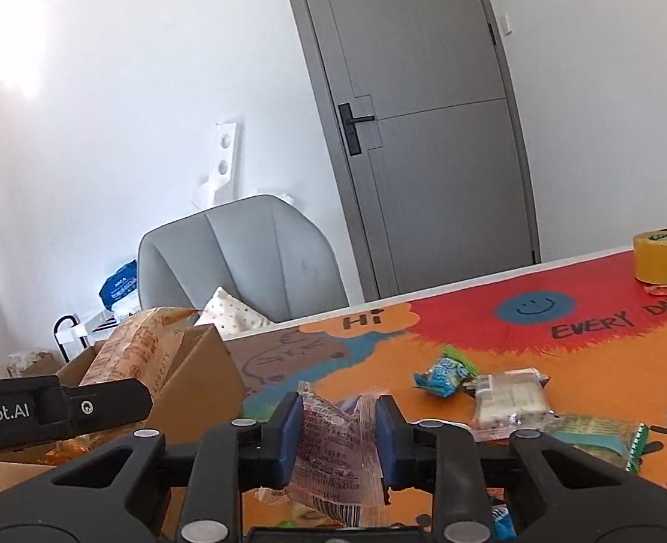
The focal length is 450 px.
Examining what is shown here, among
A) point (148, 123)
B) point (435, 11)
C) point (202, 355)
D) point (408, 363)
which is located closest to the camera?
point (202, 355)

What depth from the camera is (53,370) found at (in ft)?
7.41

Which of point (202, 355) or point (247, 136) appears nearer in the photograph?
point (202, 355)

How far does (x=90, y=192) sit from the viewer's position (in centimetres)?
205.1

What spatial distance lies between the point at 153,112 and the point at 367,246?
1216 mm

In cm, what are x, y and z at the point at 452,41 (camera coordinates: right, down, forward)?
(53.1, -104.0, 178.0)

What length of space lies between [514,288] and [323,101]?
1.57m

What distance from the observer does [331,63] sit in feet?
6.03

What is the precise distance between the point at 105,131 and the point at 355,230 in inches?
52.84

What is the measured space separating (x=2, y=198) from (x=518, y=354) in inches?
108.66

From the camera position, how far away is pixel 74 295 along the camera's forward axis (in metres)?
2.23

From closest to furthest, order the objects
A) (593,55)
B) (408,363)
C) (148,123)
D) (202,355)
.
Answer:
(202,355)
(408,363)
(593,55)
(148,123)

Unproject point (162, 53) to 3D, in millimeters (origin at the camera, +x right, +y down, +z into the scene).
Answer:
(-809, -1044, 1843)

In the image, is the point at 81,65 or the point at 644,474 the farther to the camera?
the point at 81,65

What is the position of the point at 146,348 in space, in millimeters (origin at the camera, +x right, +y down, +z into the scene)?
(-92, 37, 204)

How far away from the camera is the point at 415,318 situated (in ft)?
1.78

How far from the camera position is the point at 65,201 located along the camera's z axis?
2071 mm

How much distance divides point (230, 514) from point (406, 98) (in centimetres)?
200.8

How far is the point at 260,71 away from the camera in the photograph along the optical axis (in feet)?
6.10

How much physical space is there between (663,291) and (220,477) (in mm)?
535

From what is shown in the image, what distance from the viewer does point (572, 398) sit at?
31.2cm

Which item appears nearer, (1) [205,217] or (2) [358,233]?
(1) [205,217]

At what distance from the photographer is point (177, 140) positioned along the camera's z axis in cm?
196.3
